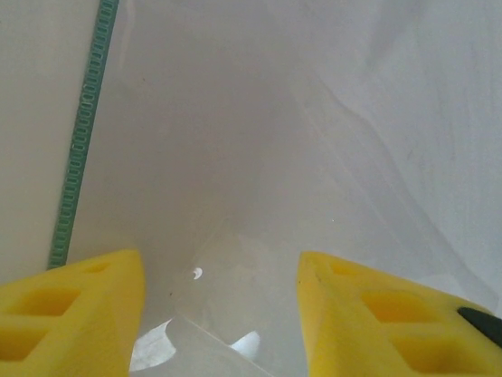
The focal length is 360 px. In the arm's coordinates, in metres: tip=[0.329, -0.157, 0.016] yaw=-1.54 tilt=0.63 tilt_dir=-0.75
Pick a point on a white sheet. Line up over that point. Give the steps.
White sheet: pixel (225, 123)
Going straight down, the gripper lands at: (211, 262)
Gap right in the image ≈ 0.005 m
Gap up in the image ≈ 0.039 m
Image right, in the arm's axes = (cos(yaw), sin(yaw)) = (cos(-1.54), sin(-1.54)) = (0.031, -1.000)
Image up, in the arm's axes = (-sin(yaw), cos(yaw)) = (1.000, 0.031)
Move = gap right × image right + gap up × image up = 0.005 × (0.031, -1.000) + 0.039 × (1.000, 0.031) = (0.039, -0.004) m
Goal = tip + move = (0.329, -0.157) + (0.039, -0.004) = (0.368, -0.161) m
Length of the move = √(0.039² + (-0.004)²) = 0.039 m
Lined up to begin with (within 0.02 m)? 0.039 ≥ 0.02, so no
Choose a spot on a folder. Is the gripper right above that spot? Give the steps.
Folder: pixel (90, 115)
Going straight down, the gripper lands at: (211, 262)
Gap right in the image ≈ -0.031 m
Gap up in the image ≈ 0.041 m
Image right, in the arm's axes = (cos(yaw), sin(yaw)) = (cos(-1.54), sin(-1.54)) = (0.031, -1.000)
Image up, in the arm's axes = (-sin(yaw), cos(yaw)) = (1.000, 0.031)
Move = gap right × image right + gap up × image up = -0.031 × (0.031, -1.000) + 0.041 × (1.000, 0.031) = (0.040, 0.032) m
Goal = tip + move = (0.329, -0.157) + (0.040, 0.032) = (0.369, -0.125) m
Length of the move = √(0.040² + 0.032²) = 0.051 m
Lined up (within 0.02 m)? 0.051 ≥ 0.02, so no
